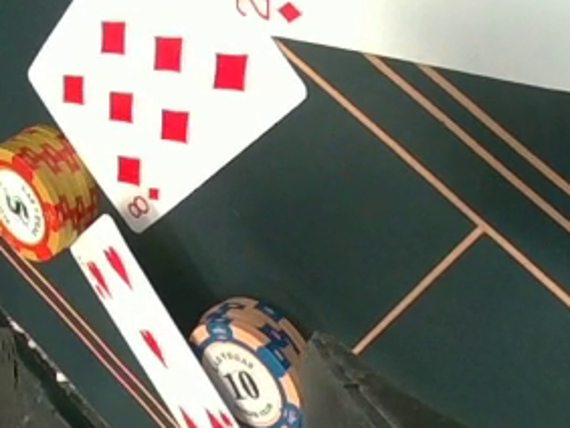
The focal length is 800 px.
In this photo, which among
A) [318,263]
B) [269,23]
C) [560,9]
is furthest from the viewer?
[318,263]

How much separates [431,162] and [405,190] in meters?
0.010

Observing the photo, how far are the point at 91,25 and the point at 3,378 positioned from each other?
12.0 cm

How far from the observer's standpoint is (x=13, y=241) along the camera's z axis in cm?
25.8

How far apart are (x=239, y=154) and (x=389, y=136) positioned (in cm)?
4.5

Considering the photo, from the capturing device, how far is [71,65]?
0.761ft

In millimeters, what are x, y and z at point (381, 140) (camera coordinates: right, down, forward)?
(21, -16, 182)

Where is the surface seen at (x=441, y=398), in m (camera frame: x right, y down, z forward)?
(0.039, 0.046, 0.204)

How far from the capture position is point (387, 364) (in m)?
0.210

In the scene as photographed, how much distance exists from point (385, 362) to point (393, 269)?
2.9 cm

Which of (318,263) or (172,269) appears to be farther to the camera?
(172,269)

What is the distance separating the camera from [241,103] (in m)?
0.201

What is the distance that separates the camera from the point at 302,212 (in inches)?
8.07

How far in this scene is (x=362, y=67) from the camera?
177 mm

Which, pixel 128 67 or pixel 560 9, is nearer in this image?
pixel 560 9

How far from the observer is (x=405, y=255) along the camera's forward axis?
19.2 centimetres

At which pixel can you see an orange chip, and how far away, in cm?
[37,192], 23.7 cm

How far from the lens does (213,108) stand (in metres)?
0.207
